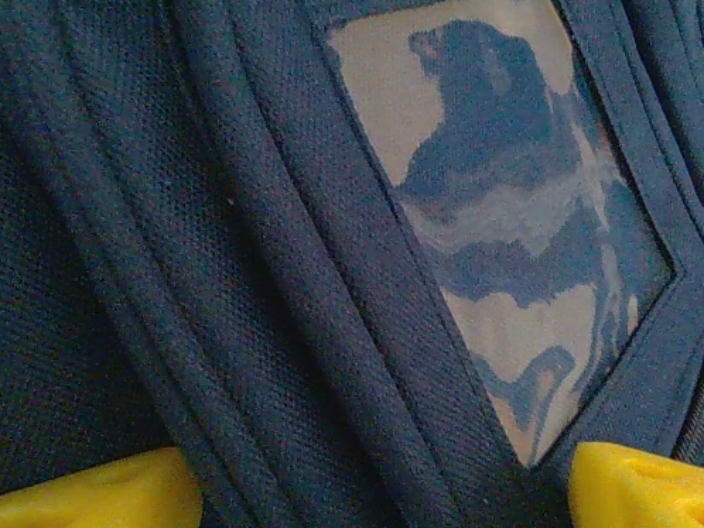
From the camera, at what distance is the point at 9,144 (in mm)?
82

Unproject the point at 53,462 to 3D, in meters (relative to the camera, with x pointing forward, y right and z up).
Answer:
(0.082, -0.044, -0.029)

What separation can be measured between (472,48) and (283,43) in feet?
0.222

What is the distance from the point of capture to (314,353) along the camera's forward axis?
0.083 meters

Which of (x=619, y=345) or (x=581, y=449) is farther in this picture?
(x=619, y=345)

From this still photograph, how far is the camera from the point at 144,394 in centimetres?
8.8

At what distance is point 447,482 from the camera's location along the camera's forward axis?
0.297 ft

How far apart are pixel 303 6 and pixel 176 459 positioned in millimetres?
76

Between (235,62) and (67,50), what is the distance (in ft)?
0.070

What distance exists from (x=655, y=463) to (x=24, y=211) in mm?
100

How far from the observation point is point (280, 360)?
0.081 m

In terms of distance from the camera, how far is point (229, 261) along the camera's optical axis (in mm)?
79

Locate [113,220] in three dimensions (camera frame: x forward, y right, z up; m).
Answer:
(0.073, -0.031, 0.006)

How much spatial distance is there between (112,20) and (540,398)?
0.120m

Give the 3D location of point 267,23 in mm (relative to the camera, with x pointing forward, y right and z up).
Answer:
(87, -13, 38)

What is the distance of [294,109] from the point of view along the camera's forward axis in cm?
8.6

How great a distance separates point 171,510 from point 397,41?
3.86 inches

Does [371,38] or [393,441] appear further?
[371,38]

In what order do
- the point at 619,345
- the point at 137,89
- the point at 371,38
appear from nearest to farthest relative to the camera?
the point at 137,89
the point at 371,38
the point at 619,345

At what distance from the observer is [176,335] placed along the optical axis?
75 mm

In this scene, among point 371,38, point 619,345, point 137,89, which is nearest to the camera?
point 137,89

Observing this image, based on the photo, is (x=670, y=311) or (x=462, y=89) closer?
(x=462, y=89)

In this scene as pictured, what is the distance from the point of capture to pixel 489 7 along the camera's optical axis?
147 millimetres
